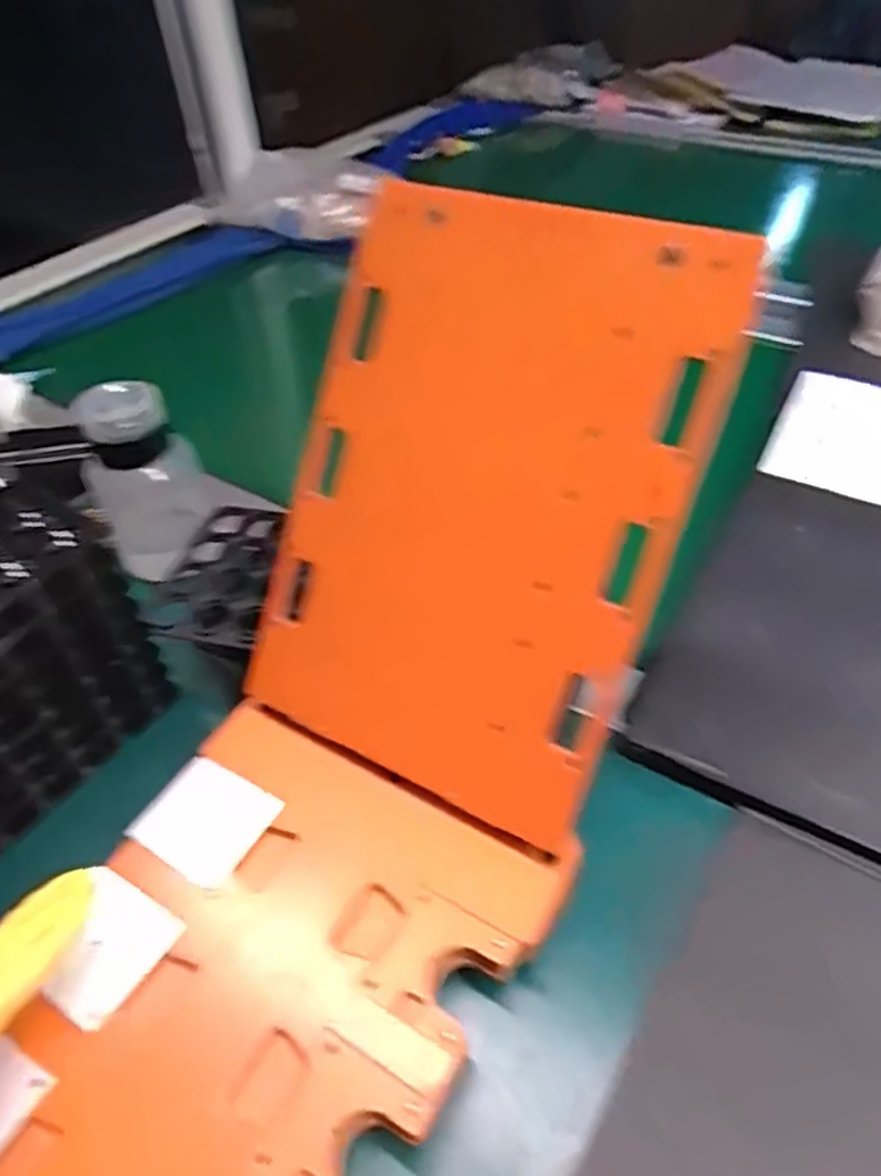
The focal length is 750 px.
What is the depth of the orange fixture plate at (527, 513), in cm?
30.2
